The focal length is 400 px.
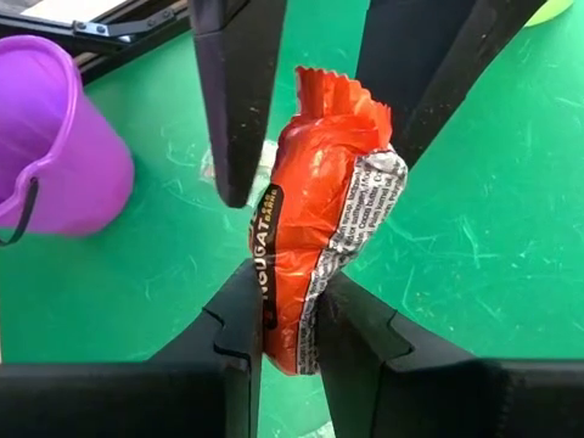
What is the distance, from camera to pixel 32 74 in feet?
1.074

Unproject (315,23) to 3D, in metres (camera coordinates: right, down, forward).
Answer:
(0.024, -0.203, 0.412)

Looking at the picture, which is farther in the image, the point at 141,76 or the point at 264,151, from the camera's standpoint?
the point at 141,76

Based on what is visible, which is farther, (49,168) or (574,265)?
(574,265)

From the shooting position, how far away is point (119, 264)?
371 millimetres

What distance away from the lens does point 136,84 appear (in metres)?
0.438

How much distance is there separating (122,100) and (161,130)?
7.3 cm

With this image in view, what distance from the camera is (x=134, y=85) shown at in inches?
17.25

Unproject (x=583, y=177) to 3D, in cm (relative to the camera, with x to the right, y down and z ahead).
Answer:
(22.0, -3.2, 31.5)

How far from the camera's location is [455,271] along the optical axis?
1.023 ft

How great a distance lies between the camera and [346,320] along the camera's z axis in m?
0.075

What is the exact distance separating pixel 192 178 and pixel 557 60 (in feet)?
1.102

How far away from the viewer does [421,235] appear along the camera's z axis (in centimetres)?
32.5

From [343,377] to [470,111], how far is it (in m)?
0.329

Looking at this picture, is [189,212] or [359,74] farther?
[189,212]

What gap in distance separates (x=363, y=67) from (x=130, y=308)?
0.324m

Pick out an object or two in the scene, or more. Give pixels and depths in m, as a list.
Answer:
- wrapper (286,323): 0.088 m
- orange-wrapped candy (323,208): 0.080 m

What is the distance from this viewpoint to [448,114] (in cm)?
9.0
